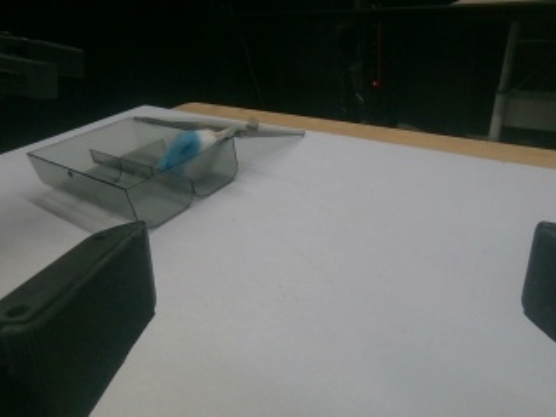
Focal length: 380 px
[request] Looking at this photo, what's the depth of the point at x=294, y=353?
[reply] 20.3 cm
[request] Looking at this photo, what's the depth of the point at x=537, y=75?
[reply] 154.9 cm
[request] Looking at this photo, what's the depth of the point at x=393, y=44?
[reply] 185.0 cm
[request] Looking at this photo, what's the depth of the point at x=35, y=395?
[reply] 5.7 cm
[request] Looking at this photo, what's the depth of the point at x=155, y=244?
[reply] 31.0 cm
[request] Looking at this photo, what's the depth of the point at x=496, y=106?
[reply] 151.2 cm
